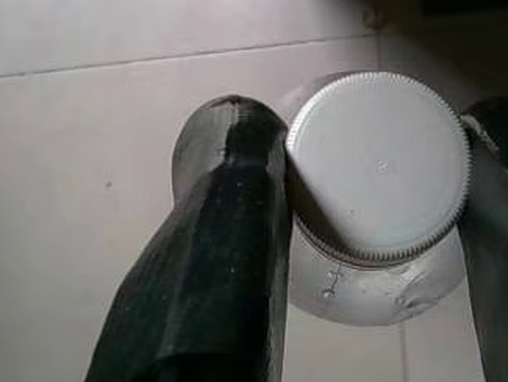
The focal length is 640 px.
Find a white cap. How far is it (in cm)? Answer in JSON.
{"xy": [379, 152], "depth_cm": 9.1}
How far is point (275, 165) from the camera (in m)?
0.086
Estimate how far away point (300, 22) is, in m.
0.703
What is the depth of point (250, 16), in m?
0.714
